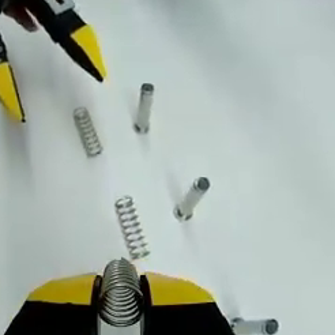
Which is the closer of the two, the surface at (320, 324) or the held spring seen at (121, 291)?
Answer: held spring seen at (121, 291)
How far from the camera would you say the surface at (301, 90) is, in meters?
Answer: 0.376
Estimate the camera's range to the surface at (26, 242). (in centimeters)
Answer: 21.0
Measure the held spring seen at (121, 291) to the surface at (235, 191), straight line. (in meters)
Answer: 0.185
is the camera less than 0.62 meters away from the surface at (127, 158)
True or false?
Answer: True.
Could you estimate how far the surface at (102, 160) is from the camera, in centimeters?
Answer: 26.3
